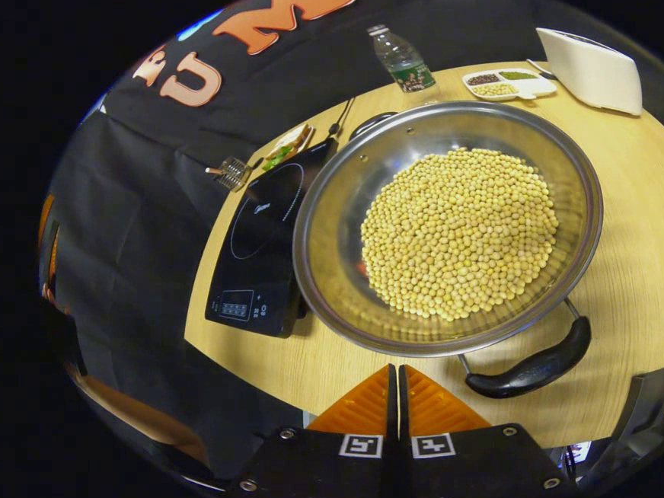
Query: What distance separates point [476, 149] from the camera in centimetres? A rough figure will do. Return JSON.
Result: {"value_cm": 21}
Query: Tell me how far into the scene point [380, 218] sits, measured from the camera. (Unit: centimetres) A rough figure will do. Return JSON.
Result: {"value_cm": 27}
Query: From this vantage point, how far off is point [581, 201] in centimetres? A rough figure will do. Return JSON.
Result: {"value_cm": 10}
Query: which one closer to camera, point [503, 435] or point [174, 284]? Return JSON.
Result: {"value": "point [503, 435]"}
